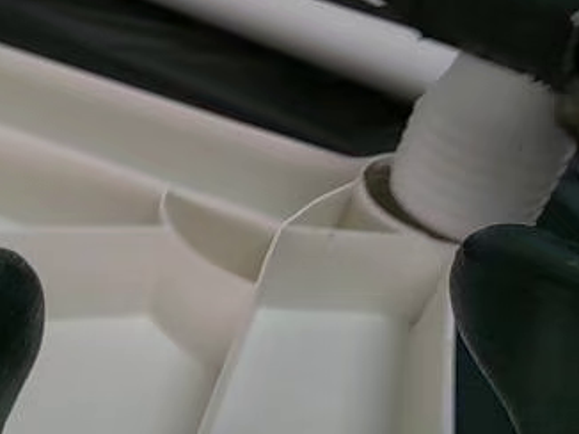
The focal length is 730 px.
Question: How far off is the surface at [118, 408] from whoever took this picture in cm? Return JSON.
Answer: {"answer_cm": 19}

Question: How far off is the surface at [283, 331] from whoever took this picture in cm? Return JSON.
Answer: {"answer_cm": 22}

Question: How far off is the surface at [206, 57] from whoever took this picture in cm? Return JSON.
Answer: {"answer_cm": 38}

